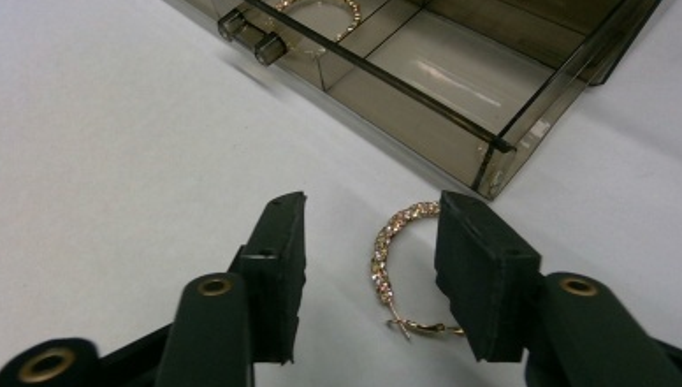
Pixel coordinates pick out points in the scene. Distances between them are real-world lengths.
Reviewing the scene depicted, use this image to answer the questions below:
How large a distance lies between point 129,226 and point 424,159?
0.109 metres

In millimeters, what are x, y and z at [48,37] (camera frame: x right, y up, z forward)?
(-154, 82, 200)

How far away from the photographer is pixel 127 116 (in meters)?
0.164

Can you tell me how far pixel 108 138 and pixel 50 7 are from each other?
0.119 metres

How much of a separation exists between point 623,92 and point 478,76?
0.054 m

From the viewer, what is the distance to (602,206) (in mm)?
125

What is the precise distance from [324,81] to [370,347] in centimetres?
9.9

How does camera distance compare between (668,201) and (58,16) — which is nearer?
(668,201)

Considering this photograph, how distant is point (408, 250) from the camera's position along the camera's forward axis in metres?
0.123

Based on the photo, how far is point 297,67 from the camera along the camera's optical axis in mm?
160

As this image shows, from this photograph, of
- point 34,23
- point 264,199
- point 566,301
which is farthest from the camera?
point 34,23

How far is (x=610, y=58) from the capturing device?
0.136 metres

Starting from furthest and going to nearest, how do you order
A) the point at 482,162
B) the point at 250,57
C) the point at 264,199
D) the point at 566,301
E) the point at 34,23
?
1. the point at 34,23
2. the point at 250,57
3. the point at 264,199
4. the point at 482,162
5. the point at 566,301

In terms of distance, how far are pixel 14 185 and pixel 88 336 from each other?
0.256ft

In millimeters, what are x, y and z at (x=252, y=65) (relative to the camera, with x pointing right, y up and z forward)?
(-40, 58, 173)

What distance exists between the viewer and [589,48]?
0.124 meters

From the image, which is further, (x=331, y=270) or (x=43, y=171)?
(x=43, y=171)

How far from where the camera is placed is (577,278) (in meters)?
0.067

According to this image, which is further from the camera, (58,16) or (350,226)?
(58,16)

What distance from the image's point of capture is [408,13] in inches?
7.01

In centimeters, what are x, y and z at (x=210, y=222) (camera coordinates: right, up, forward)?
(-4.6, -1.0, 13.4)

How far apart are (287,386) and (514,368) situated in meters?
0.062

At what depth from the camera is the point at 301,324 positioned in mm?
114
